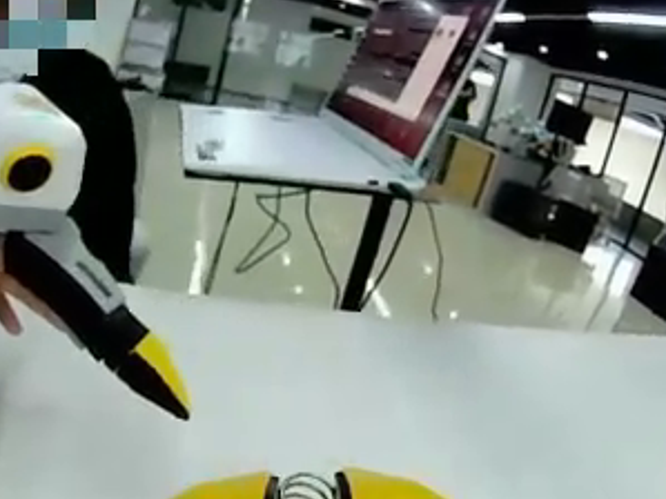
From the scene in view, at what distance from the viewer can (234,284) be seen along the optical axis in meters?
2.232

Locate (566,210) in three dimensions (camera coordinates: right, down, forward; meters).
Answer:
(2.362, -0.408, 4.347)

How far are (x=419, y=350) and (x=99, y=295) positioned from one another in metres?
0.357

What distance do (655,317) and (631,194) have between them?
5.894 ft

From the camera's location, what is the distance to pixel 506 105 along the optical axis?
558.3 cm

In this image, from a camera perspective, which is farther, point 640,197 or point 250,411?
point 640,197

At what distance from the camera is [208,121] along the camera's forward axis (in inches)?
24.52

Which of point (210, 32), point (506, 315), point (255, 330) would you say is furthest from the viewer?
point (210, 32)

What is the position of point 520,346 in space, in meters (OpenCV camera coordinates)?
(0.245, 0.123, 0.572)

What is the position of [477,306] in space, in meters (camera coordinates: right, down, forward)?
(0.841, 0.320, 2.634)

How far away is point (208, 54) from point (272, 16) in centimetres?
88.7

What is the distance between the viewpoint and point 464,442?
0.368 metres

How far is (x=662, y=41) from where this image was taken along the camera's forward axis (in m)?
3.975

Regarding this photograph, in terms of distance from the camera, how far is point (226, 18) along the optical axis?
501.8 centimetres

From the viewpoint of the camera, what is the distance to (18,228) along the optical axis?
20.1 centimetres

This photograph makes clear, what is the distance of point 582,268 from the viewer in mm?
4122

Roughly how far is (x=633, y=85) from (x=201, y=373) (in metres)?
6.097

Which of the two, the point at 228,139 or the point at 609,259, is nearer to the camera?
the point at 228,139

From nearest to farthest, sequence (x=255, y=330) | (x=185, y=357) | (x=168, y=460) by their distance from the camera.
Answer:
1. (x=168, y=460)
2. (x=185, y=357)
3. (x=255, y=330)

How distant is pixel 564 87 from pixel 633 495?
6.171 meters

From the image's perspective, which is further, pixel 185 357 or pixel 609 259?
pixel 609 259

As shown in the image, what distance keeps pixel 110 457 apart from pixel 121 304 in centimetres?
10.8

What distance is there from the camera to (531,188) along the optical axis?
439.4 cm
